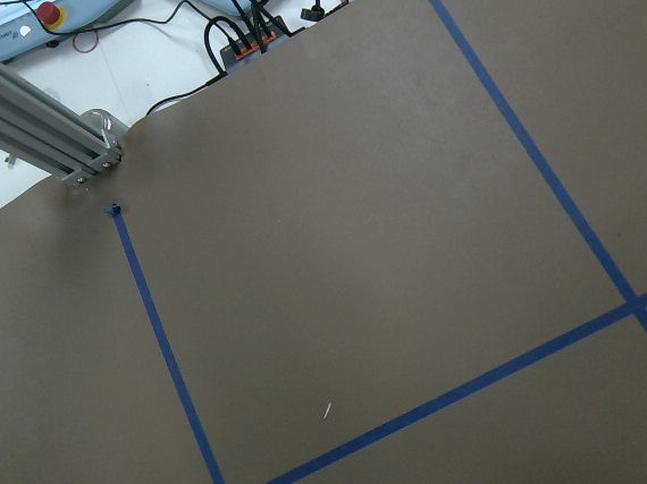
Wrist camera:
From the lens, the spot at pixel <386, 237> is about 490 mm away.
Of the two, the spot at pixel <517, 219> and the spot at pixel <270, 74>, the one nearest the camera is the spot at pixel <517, 219>.
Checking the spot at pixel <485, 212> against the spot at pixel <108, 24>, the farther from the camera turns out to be the spot at pixel <108, 24>.
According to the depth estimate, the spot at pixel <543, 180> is 465 mm from the camera.
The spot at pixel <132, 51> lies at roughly 748 mm from the camera.
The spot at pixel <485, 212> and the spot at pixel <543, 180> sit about 58 mm from each other.
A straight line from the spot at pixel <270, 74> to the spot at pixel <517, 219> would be 295 mm long.
